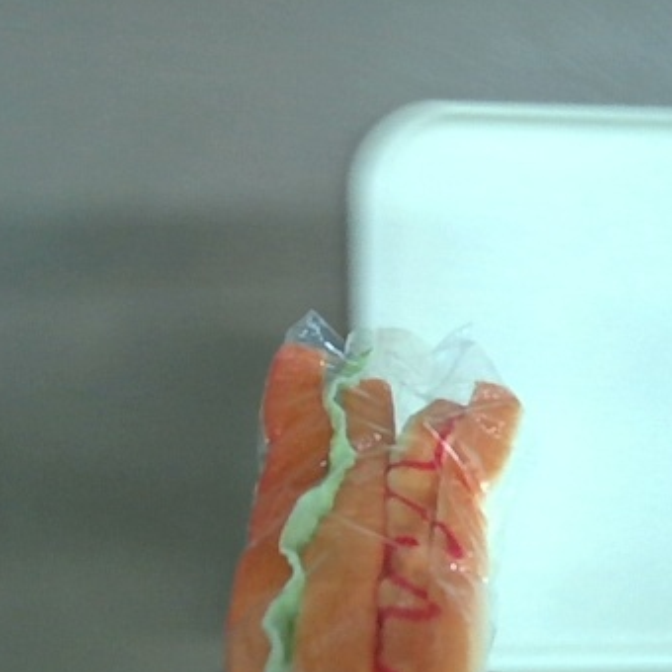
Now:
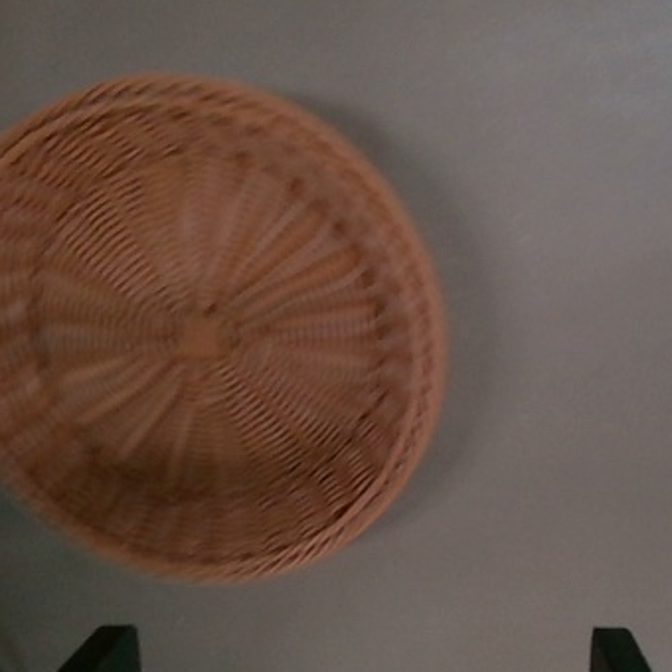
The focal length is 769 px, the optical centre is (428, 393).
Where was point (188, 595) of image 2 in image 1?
out of view
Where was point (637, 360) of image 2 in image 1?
[121, 505]
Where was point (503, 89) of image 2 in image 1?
out of view
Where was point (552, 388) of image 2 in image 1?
[2, 533]
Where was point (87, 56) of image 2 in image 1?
out of view
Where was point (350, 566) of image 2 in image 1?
out of view
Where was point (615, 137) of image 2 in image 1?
[58, 190]
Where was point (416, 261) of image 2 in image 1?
out of view
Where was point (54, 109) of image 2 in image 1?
out of view
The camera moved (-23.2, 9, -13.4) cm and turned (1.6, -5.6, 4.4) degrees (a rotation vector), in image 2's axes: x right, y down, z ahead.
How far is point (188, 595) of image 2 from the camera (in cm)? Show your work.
In image 1: out of view, so can't triangulate
Estimated depth ≈ 54.5 cm
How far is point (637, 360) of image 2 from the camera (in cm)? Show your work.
In image 1: (121, 505)
Lens distortion: small
Corrected for the turn = (121, 505) rotated by (-1.6, 5.6, -4.4) degrees = (214, 543)
Parallax in x = 214 − 637 = -423 px
Pixels from centre = 214 − 428 = -214 px
Depth = (focal length × move right − pixels from centre × move ahead) ÷ parallax = (769 × (-23.2) − (-214) × (-13.4)) ÷ (-423) = (-17840.8 − 2867.6) ÷ (-423) = -20708.4 ÷ (-423) = 49.0 cm
